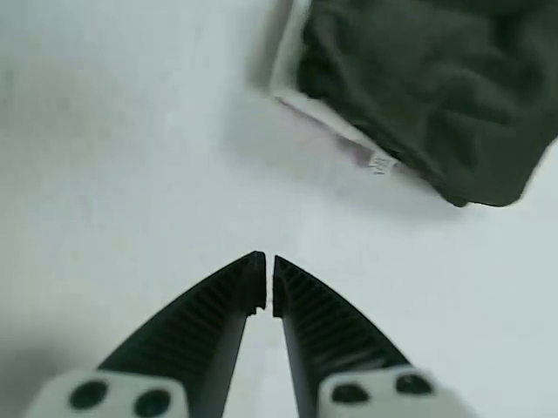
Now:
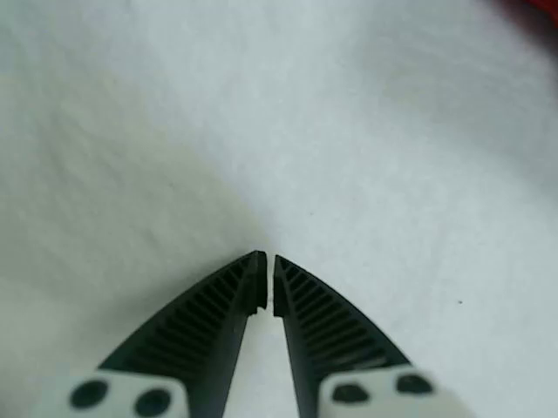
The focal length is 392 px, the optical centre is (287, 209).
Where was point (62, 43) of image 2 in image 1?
[80, 157]
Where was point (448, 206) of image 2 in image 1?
[289, 211]
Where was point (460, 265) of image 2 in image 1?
[300, 240]
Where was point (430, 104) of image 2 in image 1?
[272, 160]
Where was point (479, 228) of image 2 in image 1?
[308, 220]
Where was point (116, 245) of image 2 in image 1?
[118, 250]
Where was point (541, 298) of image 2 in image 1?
[348, 252]
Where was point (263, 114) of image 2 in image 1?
[185, 177]
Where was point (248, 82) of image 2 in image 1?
[175, 162]
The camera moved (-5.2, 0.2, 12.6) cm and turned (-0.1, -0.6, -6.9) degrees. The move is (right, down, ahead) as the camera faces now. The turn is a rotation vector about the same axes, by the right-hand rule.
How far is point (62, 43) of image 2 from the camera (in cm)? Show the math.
Same point in image 1: (80, 157)
Lens distortion: small
With the camera's turn undone = (80, 157) rotated by (0.1, 0.6, 6.9) degrees = (93, 132)
Parallax in y = 132 − 43 = 89 px
Pixels from centre = 132 − 209 = -77 px
Depth = (focal length × move down − pixels from centre × move ahead) / parallax = (392 × 0.2 − (-77) × 12.6) / 89 = (78.4 − (-970.2)) / 89 = 1048.6 / 89 = 11.8 cm
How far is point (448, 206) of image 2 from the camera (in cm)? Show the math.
Same point in image 1: (289, 211)
Lens distortion: small
With the camera's turn undone = (289, 211) rotated by (0.1, 0.6, 6.9) degrees = (293, 211)
Parallax in x = 293 − 448 = -155 px
Pixels from centre = 293 − 287 = 6 px
Depth = (focal length × move right − pixels from centre × move ahead) / parallax = (392 × (-5.2) − 6 × 12.6) / (-155) = (-2038.4 − 75.6) / (-155) = -2114 / (-155) = 13.6 cm
